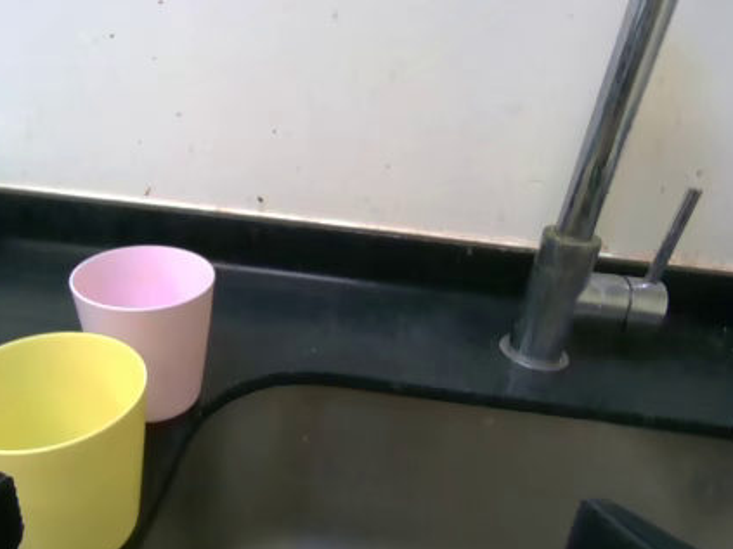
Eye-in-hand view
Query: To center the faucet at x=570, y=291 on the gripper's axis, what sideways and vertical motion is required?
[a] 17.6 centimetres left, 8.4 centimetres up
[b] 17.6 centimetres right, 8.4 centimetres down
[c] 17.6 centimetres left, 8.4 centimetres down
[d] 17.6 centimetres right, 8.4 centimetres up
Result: b
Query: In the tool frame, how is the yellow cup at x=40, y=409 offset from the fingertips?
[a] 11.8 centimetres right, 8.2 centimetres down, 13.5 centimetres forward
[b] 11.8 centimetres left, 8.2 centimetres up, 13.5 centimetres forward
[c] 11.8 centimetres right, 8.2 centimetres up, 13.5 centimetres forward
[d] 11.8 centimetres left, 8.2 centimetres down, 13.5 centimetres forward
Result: d
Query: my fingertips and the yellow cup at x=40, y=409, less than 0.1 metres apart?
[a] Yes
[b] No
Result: b
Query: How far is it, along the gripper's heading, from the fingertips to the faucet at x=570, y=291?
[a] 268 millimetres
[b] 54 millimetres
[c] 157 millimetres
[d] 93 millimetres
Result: a
